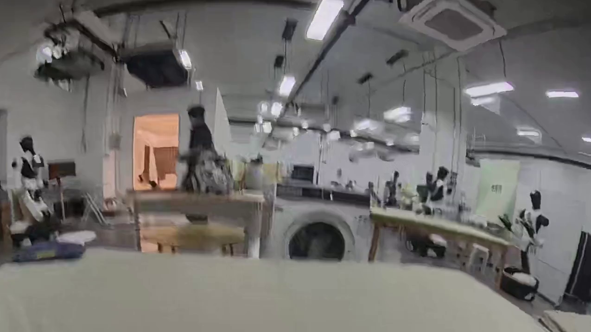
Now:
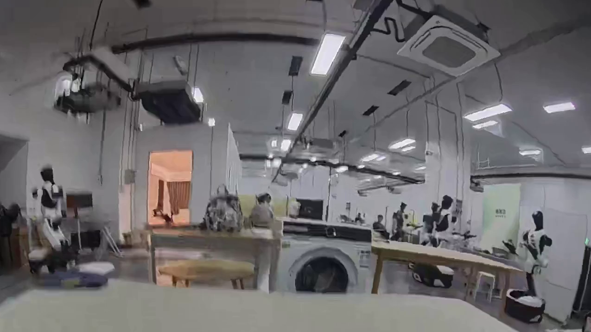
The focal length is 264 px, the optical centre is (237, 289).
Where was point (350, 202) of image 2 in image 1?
[341, 169]
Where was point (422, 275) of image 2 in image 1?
[415, 244]
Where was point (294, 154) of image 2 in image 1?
[285, 119]
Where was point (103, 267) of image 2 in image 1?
[84, 236]
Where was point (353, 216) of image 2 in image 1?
[344, 182]
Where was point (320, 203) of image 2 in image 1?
[310, 169]
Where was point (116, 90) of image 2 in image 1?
[99, 55]
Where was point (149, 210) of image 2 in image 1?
[135, 175]
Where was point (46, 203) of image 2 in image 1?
[26, 173]
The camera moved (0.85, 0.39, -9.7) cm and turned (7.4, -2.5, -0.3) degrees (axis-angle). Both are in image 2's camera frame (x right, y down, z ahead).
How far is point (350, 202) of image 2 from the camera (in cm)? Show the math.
Match in image 1: (341, 169)
Lens distortion: too large to triangulate
Depth by eye ≈ 770.0 cm
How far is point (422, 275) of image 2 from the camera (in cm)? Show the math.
Match in image 1: (415, 244)
Lens distortion: too large to triangulate
Depth by eye ≈ 372.9 cm
